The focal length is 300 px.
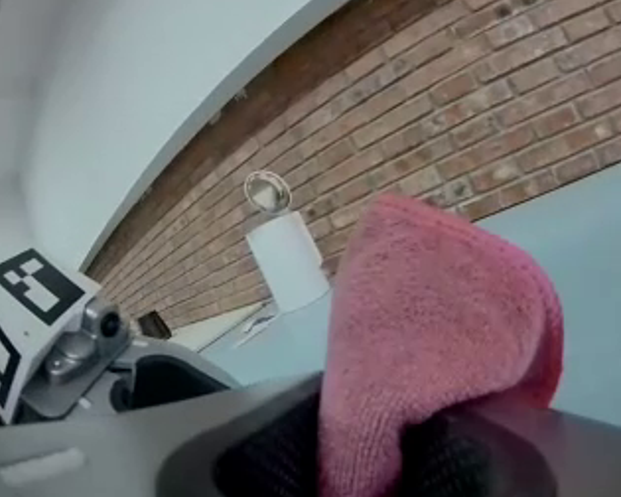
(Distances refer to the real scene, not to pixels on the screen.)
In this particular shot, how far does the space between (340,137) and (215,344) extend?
2.081 feet

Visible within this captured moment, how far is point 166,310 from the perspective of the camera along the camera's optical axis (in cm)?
161.5

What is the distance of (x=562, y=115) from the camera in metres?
0.472

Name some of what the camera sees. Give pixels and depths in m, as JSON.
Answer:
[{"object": "cloth", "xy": [416, 369], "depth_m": 0.082}]

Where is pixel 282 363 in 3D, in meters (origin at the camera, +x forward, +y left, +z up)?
(0.433, 0.043, -0.169)

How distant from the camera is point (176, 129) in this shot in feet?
3.106

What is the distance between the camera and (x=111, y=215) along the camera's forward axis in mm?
1398

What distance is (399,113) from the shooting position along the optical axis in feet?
2.228

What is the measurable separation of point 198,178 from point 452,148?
941mm

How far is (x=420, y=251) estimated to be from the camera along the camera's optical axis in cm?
9.5

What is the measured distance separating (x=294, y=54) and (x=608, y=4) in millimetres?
832

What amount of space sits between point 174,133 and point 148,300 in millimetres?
1133

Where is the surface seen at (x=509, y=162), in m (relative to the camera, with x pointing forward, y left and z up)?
(0.570, -0.452, 0.195)

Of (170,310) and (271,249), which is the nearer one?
(271,249)

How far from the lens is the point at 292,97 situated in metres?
0.830

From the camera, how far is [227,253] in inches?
46.28

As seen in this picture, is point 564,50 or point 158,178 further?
point 158,178

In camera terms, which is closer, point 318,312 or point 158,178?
point 318,312
